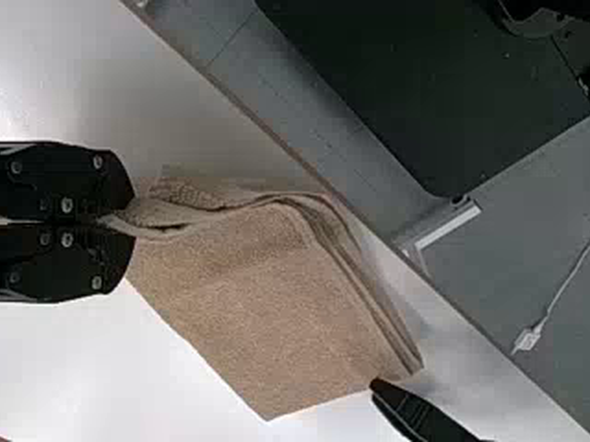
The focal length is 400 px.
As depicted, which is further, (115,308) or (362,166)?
(362,166)

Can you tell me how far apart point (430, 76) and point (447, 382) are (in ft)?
1.667

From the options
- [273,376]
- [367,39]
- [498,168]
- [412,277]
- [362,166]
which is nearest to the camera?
[412,277]

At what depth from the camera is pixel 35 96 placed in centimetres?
25.3

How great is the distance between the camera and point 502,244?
1.321m

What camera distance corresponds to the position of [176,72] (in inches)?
9.67

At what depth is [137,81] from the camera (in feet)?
0.814

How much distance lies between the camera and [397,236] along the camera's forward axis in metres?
1.300

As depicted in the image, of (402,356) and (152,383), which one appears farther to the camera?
(152,383)

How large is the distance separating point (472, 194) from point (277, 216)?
1.078 meters

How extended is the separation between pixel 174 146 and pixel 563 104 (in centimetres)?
73.4

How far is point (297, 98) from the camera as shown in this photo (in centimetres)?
105.5

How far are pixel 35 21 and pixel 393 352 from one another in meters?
0.367

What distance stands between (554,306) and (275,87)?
1.253 m

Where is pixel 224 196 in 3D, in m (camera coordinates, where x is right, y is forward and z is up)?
(-0.048, 0.269, 0.017)

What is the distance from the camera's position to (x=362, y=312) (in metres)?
0.340

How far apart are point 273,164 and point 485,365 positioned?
11.80 inches

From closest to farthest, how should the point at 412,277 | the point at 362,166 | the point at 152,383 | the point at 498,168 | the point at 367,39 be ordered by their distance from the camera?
the point at 412,277, the point at 152,383, the point at 367,39, the point at 498,168, the point at 362,166

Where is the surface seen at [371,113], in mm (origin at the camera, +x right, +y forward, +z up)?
(139, 741, 198)

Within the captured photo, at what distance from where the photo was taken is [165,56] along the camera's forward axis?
24.0cm

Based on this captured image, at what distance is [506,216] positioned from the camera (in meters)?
1.260

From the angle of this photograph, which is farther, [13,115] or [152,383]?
[152,383]

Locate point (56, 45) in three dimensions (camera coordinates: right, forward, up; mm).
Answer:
(-147, 236, 108)
